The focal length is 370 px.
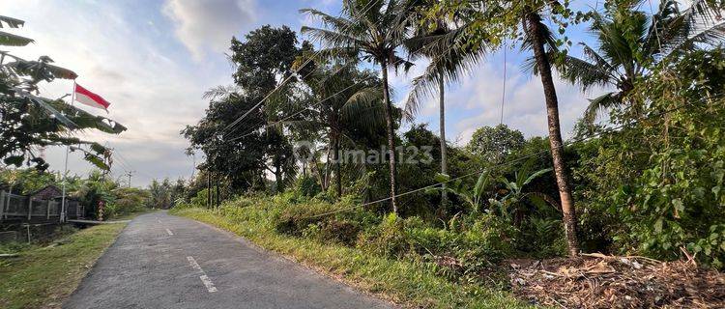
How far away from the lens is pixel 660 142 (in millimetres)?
5660

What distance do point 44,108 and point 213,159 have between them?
45.5ft

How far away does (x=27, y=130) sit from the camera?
8.95 m

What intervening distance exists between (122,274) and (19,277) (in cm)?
171

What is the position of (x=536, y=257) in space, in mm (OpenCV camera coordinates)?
(3765, 2234, 8109)

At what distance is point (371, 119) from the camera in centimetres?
1478

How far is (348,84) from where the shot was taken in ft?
50.4

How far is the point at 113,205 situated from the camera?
3219 centimetres

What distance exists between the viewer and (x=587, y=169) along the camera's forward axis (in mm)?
8094

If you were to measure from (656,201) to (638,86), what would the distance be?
2.18 meters

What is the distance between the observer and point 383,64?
10.4 meters

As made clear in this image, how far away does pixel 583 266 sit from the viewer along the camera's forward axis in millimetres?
5191

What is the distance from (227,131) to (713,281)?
833 inches

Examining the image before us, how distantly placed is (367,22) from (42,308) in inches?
347

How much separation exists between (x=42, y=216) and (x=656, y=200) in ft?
71.3

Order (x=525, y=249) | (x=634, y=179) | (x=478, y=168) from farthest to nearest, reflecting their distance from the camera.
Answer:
(x=478, y=168)
(x=525, y=249)
(x=634, y=179)

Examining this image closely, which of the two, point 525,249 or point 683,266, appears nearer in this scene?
point 683,266

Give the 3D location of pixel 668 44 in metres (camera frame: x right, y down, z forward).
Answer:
(8.62, -3.09, 10.52)

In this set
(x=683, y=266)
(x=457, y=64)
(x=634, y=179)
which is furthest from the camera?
(x=457, y=64)

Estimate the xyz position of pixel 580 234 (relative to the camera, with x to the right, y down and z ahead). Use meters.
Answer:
(4.78, 1.75, 8.19)

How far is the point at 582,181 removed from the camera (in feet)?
34.2

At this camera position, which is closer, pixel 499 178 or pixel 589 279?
pixel 589 279

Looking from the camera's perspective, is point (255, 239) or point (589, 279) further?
point (255, 239)
